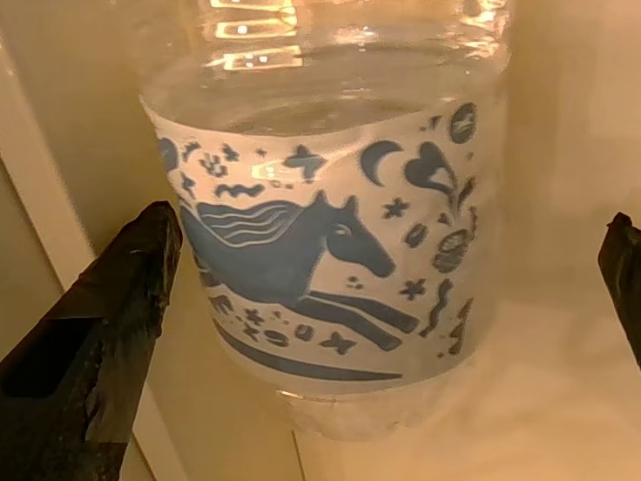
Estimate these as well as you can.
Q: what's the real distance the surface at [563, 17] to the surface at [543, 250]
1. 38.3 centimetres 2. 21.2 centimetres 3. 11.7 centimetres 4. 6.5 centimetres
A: 4
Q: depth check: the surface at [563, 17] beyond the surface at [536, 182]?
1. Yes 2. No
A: 2
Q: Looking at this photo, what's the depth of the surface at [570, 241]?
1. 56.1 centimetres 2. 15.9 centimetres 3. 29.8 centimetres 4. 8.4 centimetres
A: 2
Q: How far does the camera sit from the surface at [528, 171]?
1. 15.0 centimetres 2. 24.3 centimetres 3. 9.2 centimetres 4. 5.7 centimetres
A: 1
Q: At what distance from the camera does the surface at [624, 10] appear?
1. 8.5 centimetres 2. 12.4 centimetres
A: 2
